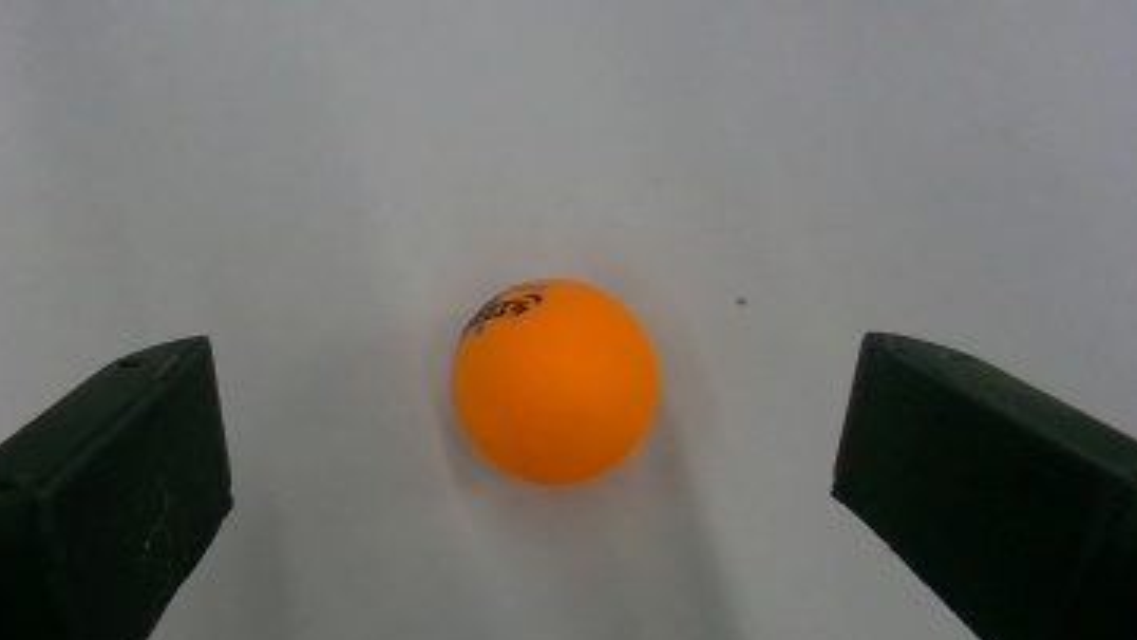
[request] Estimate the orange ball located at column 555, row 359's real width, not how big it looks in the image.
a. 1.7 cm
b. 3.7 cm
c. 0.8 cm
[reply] b
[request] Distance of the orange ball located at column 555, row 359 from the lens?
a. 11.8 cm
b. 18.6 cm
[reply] a
